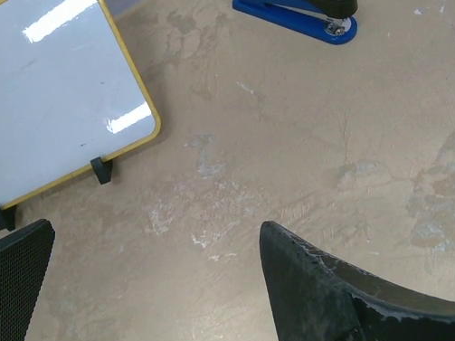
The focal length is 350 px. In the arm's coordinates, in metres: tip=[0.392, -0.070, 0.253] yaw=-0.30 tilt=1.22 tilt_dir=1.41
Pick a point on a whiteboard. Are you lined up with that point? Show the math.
Whiteboard: at (3, 107)
Going straight down, the gripper lands at: (242, 271)
Error right in the image ≈ -0.252 m
Error up in the image ≈ 0.185 m
Image right, in the arm's axes = (cos(yaw), sin(yaw)) = (cos(-0.30), sin(-0.30)) = (0.955, -0.296)
Image up, in the arm's axes = (-sin(yaw), cos(yaw)) = (0.296, 0.955)
Move = error right · image right + error up · image up = -0.252 · (0.955, -0.296) + 0.185 · (0.296, 0.955) = (-0.186, 0.251) m
Target = tip + move = (0.392, -0.070) + (-0.186, 0.251) = (0.206, 0.181) m
Distance to move = √((-0.186)² + 0.251²) = 0.312 m
Lined up (within 0.02 m)? 0.312 ≥ 0.02, so no
